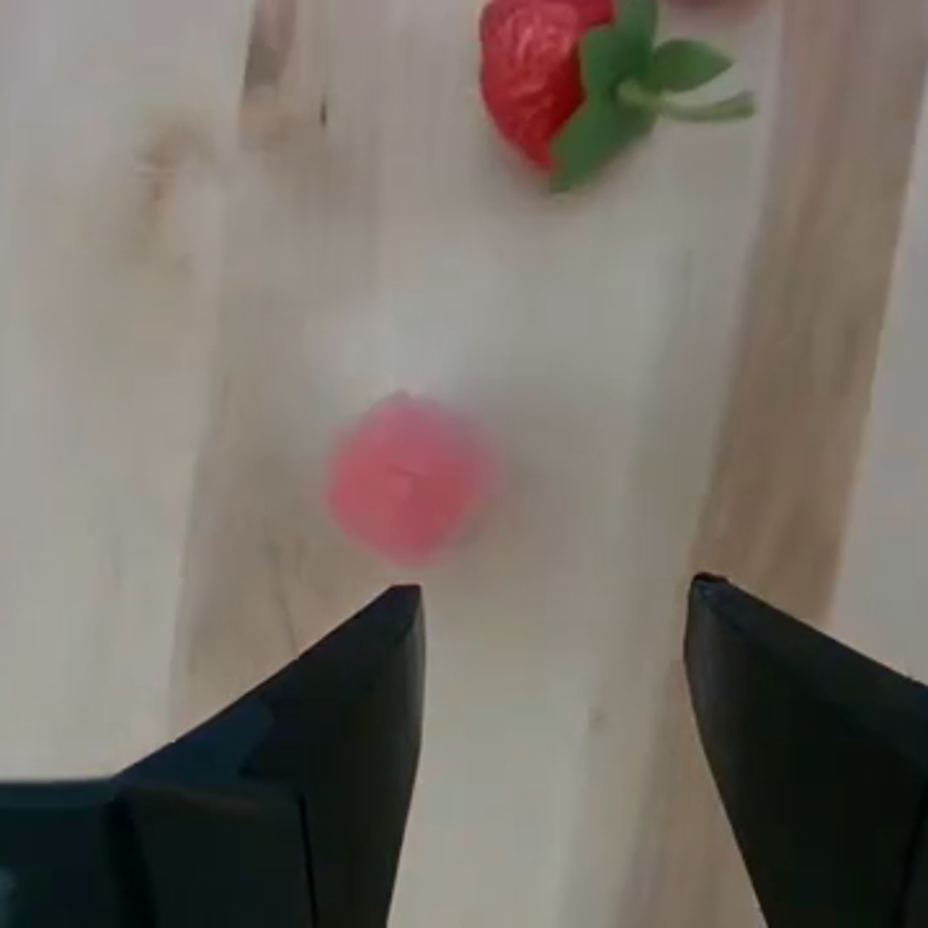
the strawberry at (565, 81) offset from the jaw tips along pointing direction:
53 millimeters
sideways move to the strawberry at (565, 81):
right: 5 millimeters
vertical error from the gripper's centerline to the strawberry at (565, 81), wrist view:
up: 69 millimeters
